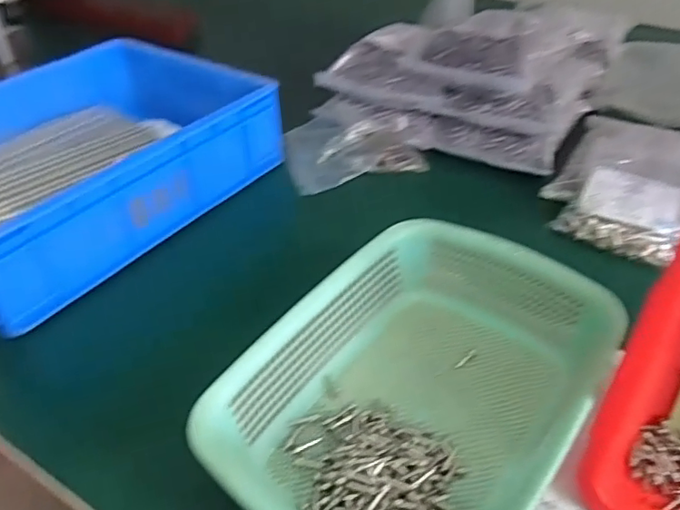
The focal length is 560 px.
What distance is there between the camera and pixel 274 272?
2.615 feet

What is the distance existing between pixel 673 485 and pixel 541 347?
0.143m

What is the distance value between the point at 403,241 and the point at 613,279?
0.899 ft

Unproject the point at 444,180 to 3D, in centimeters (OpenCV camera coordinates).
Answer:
(14.2, -9.9, 76.0)

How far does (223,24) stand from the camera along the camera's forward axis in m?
1.246

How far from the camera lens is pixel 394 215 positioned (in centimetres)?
77.2

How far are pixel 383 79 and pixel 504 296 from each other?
0.403 m

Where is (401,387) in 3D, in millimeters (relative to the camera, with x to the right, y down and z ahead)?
(55, 118, 486)

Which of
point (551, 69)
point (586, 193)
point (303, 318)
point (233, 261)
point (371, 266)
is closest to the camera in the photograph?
point (303, 318)

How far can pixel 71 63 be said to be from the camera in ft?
2.460

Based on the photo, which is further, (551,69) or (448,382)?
(551,69)

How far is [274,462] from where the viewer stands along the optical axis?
16.55 inches

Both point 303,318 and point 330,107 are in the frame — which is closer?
point 303,318

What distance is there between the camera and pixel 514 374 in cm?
47.3

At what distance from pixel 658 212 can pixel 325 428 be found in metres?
0.422

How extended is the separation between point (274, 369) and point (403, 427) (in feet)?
0.370

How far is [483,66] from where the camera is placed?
27.85 inches

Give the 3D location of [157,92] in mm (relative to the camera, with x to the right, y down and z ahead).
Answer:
(-242, -215, 791)

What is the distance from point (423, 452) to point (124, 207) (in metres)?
0.410

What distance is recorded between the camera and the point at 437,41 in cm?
75.3

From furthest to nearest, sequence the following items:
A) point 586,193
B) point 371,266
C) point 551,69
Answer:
point 551,69 > point 586,193 > point 371,266

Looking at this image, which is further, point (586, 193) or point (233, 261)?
point (233, 261)

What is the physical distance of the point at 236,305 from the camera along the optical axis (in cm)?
78.9
